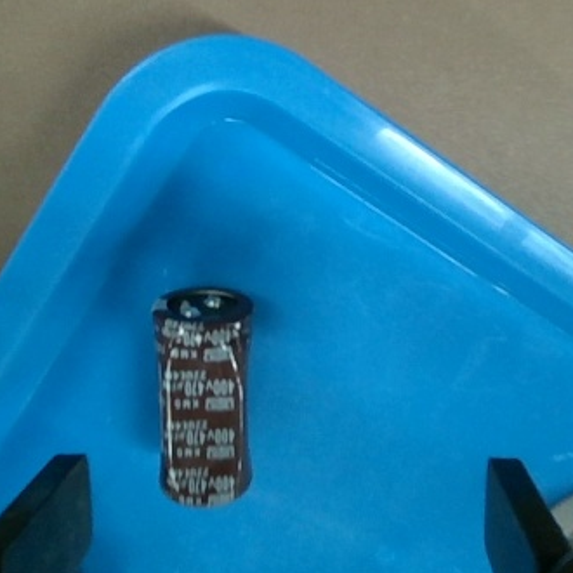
Is the robot's tool lined up with the dark brown capacitor at pixel (202, 398), allowing 5 cm of error? True or false? Answer: True.
How far ahead of your fingertips is the dark brown capacitor at pixel (202, 398), counting only the way the gripper faces? Answer: About 3.1 cm.
